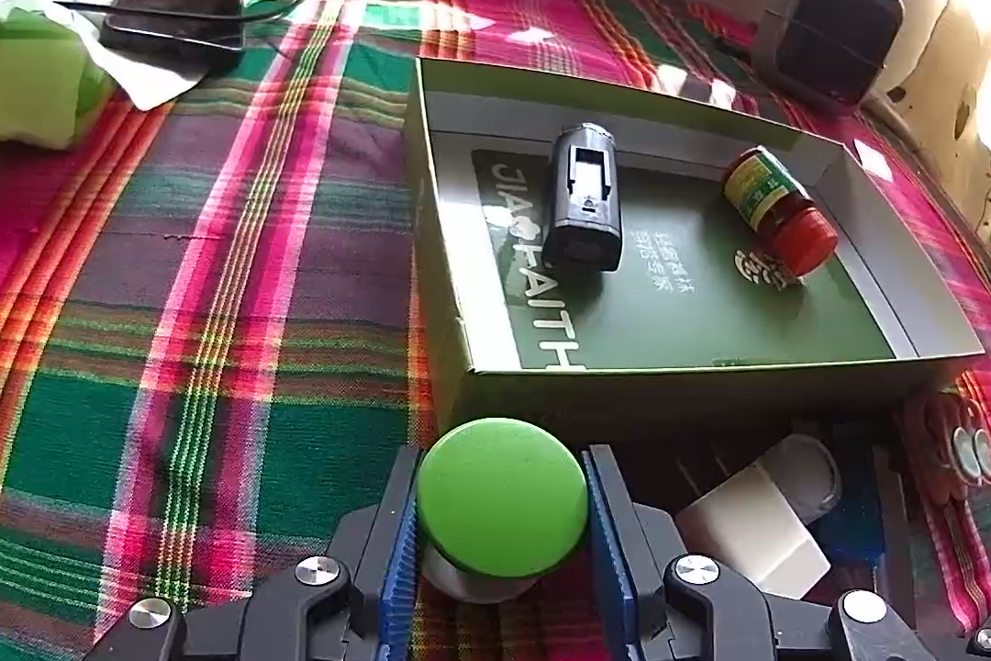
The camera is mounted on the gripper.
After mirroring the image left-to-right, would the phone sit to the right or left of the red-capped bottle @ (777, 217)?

Right

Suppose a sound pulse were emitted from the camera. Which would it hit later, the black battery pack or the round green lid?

The black battery pack

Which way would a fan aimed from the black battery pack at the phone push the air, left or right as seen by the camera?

Left

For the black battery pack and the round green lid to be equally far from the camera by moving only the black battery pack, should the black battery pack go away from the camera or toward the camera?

Toward the camera

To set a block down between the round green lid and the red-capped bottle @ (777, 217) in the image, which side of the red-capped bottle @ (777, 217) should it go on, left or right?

Left

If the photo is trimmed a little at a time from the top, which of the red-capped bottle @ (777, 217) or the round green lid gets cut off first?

The red-capped bottle

